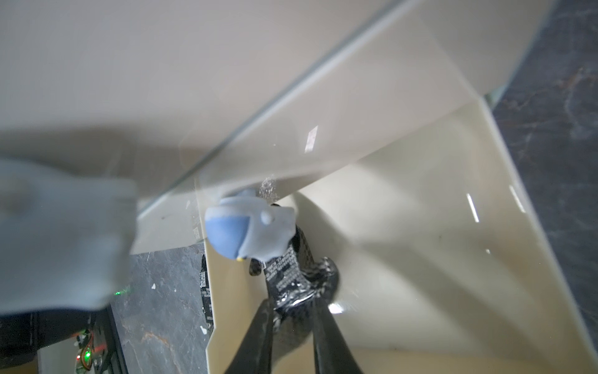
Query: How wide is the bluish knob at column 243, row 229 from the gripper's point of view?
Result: 2.0 centimetres
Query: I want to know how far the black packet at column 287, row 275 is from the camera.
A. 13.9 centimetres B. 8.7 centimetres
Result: A.
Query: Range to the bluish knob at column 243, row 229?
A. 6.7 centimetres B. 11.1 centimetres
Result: A.
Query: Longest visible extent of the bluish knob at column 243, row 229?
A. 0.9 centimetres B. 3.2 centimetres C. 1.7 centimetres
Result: B.
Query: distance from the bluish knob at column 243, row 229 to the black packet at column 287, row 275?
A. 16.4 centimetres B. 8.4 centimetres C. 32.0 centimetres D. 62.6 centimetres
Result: B.
